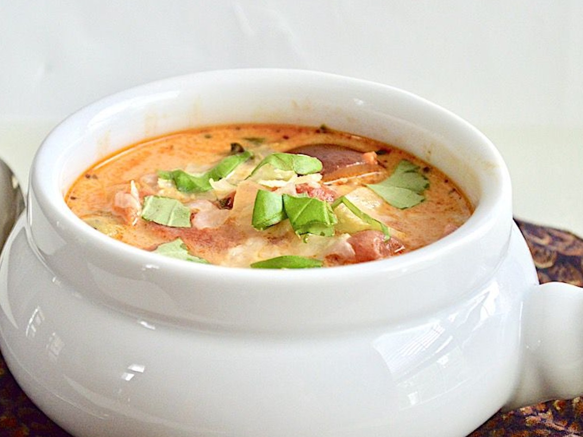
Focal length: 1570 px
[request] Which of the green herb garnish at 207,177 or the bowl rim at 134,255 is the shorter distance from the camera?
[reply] bowl rim
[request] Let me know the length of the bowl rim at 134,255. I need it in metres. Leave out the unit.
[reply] 0.11
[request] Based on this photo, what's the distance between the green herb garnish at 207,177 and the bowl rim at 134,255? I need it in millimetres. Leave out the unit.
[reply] 71
